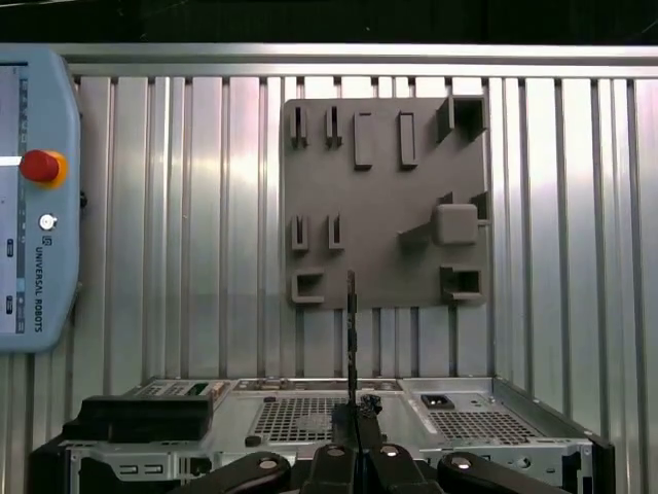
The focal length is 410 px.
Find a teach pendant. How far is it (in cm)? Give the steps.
Location: (30, 206)
Endpoints: (40, 46), (40, 351)
Span in the image = 351 − 46 = 305 px
Real span ≈ 29.0 cm
Distance = focal length × real span ÷ span in the image = 410 × 29.0 ÷ 305 = 39.0 cm
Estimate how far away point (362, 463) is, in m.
0.12
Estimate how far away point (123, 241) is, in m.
0.42
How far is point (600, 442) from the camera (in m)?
0.26
